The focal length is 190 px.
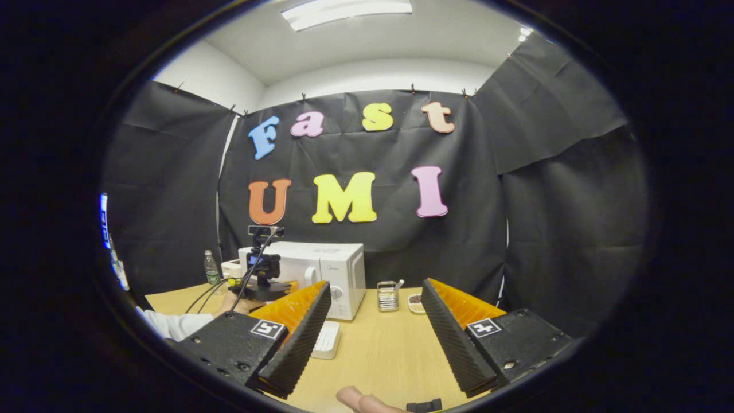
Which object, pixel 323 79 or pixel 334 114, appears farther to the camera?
pixel 323 79

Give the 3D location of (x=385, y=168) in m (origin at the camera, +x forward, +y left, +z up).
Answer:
(1.007, -0.090, 0.267)

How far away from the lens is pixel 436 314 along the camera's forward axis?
101 millimetres

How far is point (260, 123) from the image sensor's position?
1111mm

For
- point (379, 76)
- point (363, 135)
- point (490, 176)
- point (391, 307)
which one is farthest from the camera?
point (379, 76)

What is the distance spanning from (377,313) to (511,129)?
1164 millimetres

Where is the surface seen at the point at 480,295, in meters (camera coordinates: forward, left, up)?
(0.806, -0.633, -0.548)

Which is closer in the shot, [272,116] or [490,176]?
[490,176]

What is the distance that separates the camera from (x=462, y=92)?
1.006 metres

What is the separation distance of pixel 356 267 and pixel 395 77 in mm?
1762

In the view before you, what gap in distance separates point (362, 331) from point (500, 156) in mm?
1134

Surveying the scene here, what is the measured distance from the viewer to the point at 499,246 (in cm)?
81.5

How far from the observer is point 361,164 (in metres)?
1.030

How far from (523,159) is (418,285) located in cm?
92.2

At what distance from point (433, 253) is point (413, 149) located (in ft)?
2.151

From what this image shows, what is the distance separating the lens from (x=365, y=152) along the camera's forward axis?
3.392 ft

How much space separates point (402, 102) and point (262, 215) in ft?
4.088

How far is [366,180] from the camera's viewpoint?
101.1cm

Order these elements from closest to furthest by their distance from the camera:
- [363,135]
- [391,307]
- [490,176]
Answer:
1. [391,307]
2. [490,176]
3. [363,135]

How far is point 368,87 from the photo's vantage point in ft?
3.911

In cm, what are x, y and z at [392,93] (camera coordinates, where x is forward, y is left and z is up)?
(106.1, -16.4, 94.6)

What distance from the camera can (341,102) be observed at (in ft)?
3.574

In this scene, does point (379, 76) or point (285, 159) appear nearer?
point (285, 159)
